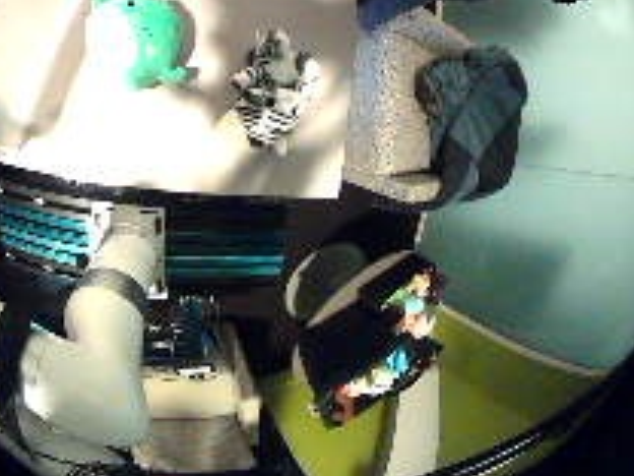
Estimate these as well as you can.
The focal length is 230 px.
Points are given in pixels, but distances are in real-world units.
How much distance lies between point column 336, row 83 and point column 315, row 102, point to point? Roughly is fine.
6 cm
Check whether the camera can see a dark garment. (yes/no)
yes
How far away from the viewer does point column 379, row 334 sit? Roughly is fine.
90 cm
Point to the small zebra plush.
column 275, row 90
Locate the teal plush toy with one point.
column 150, row 35
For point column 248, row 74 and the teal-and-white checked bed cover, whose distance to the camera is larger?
teal-and-white checked bed cover not found
